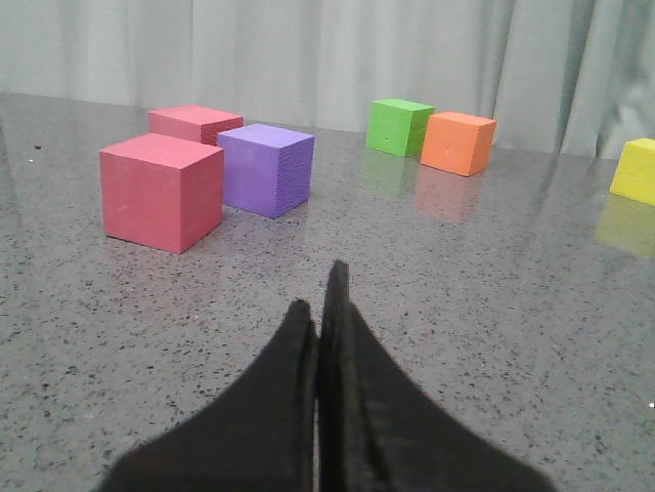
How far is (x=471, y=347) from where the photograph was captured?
276 millimetres

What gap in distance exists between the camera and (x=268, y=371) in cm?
8.3

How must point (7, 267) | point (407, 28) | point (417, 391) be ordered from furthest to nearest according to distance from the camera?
1. point (407, 28)
2. point (7, 267)
3. point (417, 391)

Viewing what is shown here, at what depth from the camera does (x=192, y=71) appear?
730mm

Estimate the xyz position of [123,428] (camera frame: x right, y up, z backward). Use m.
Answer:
(-0.082, -0.082, -0.201)

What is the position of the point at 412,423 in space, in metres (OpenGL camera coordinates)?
(0.011, -0.027, -0.068)

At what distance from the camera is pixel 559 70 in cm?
70.9

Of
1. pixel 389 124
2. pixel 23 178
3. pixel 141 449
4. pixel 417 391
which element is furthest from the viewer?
pixel 389 124

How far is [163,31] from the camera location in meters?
0.71

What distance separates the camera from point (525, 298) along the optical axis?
1.089ft

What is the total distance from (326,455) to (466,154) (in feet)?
1.74

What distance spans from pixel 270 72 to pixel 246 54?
0.136 feet

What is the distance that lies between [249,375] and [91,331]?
206 mm

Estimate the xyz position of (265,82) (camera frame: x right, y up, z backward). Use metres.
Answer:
(-0.092, 0.205, -0.735)

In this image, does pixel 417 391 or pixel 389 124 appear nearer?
pixel 417 391

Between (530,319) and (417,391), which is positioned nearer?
(417,391)

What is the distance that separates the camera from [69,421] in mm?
202

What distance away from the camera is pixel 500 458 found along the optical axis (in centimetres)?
6.1

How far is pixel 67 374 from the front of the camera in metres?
0.23

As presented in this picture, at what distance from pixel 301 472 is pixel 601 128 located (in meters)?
0.82

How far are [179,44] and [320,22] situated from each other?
0.20 metres

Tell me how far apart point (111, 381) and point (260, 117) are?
1.892 ft
